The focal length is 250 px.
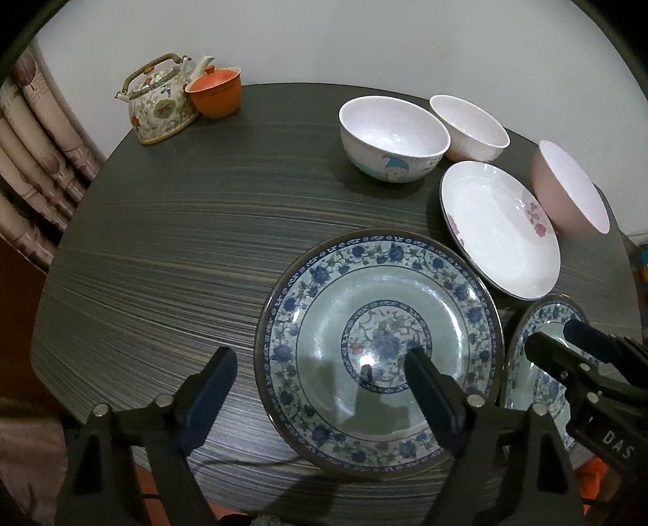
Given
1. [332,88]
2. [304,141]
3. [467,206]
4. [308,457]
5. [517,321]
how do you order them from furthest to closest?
[332,88] > [304,141] > [467,206] > [517,321] > [308,457]

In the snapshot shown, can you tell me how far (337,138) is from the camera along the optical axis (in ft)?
0.863

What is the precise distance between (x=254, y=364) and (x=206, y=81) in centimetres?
36.2

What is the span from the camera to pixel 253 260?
0.667 ft

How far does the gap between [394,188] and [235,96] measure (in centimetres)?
25.8

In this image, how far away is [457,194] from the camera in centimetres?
22.5

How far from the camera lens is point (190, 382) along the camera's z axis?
0.240 ft

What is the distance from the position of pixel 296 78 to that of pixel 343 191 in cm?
28.8

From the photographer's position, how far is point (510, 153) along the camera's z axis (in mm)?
276

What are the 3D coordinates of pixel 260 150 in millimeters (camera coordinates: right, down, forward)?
(-76, -148, 257)

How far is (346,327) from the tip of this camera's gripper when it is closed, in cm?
5.3

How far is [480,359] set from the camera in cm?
16.4

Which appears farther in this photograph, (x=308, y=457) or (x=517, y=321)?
(x=517, y=321)

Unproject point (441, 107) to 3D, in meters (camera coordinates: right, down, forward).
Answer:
(0.151, -0.220, 0.240)

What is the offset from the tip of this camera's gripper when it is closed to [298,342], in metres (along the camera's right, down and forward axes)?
(-0.019, 0.012, 0.042)

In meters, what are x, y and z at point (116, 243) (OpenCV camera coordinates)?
(-0.240, -0.039, 0.210)

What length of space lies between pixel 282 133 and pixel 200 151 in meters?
0.110

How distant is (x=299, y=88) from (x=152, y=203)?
0.977 ft

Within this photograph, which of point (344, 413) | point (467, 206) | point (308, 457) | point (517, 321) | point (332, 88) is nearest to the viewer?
point (308, 457)

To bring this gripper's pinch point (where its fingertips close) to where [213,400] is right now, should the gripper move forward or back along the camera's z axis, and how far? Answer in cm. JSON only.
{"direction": "back", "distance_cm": 5.4}

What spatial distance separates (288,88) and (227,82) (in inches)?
5.30

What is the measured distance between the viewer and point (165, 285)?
19.3cm

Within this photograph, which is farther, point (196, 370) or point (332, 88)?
point (332, 88)

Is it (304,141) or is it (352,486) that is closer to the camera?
(352,486)

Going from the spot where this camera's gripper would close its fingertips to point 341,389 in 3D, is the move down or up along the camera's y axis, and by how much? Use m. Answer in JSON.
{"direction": "down", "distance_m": 0.045}

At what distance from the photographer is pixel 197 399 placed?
6.7cm

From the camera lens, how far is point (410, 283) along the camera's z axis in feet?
0.636
